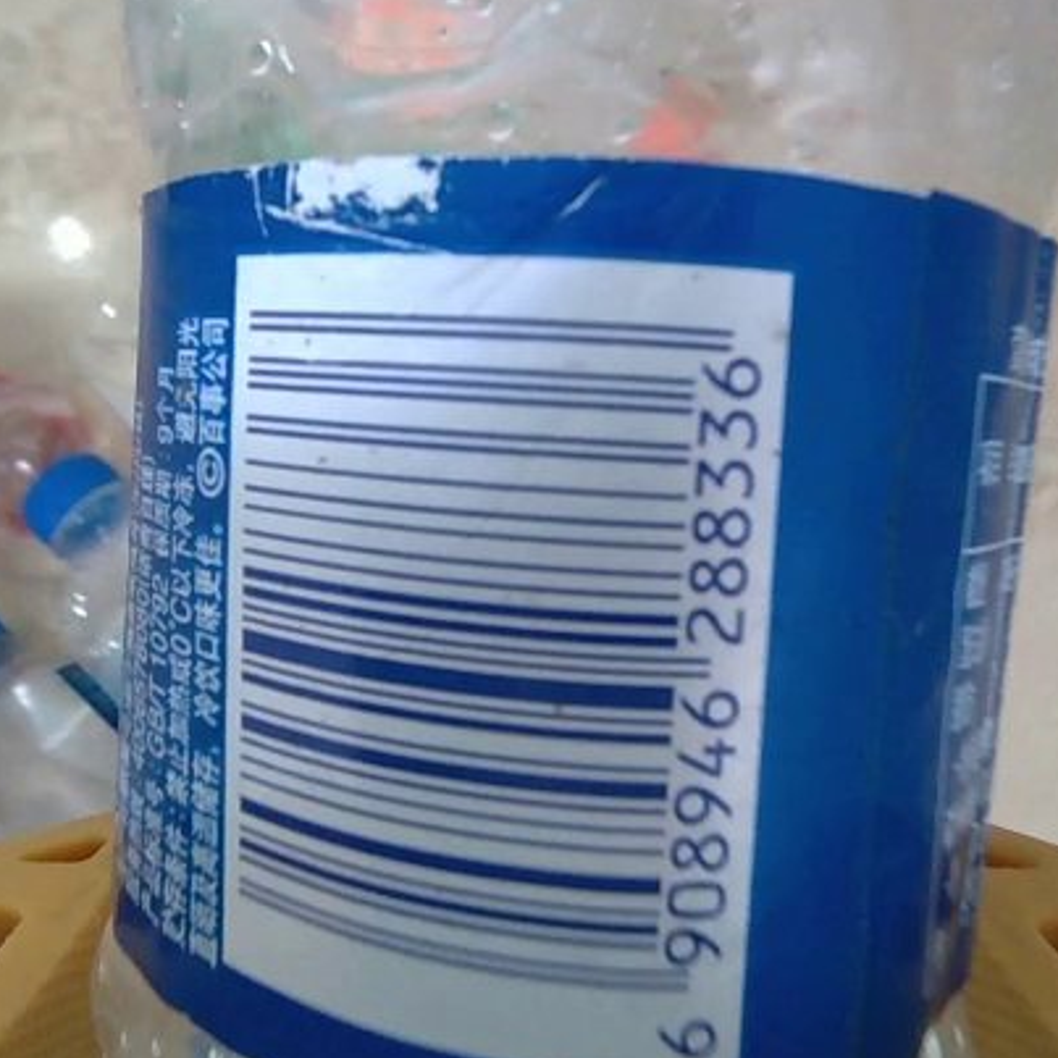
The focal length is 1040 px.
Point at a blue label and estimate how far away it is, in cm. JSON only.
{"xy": [578, 497], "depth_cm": 4.8}
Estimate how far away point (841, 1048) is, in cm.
5.3
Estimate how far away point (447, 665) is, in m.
0.049
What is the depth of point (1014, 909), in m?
0.071
